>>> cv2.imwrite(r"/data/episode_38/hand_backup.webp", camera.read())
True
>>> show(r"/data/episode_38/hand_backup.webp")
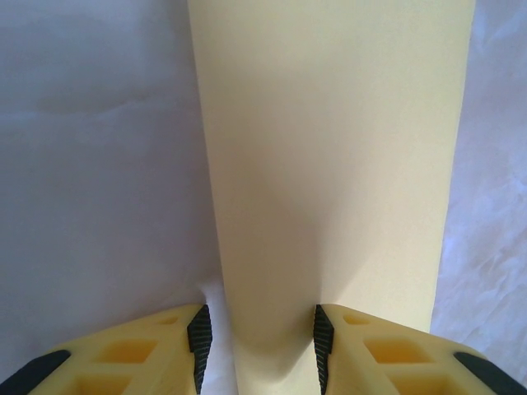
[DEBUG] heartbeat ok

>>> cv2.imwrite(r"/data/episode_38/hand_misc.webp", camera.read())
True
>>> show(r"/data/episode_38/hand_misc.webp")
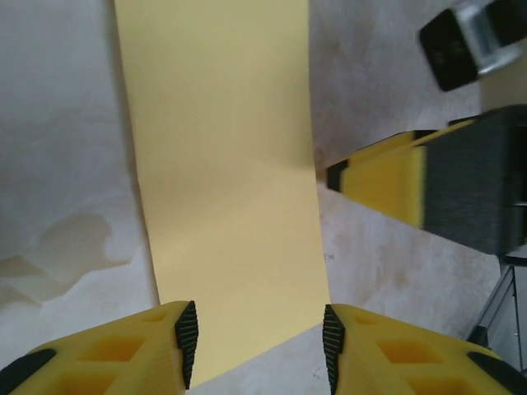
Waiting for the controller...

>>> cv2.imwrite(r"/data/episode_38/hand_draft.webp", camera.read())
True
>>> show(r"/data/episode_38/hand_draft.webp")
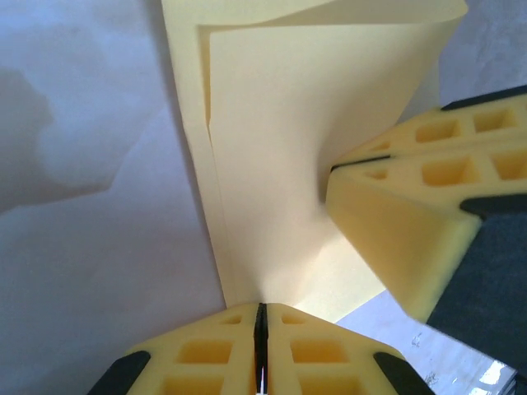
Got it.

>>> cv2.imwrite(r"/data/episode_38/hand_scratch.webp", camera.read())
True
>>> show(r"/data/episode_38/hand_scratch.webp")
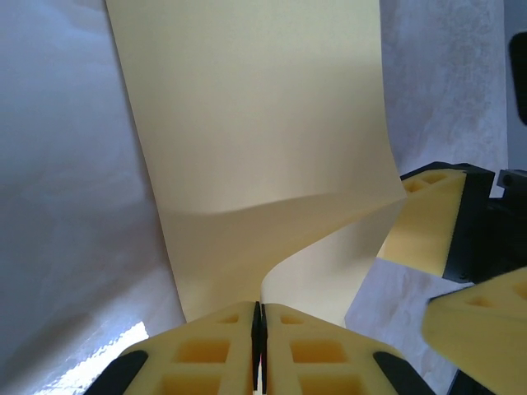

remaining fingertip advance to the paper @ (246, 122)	6cm
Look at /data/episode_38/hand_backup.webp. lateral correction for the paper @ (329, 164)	Right
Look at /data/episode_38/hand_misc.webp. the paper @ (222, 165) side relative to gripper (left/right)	Left
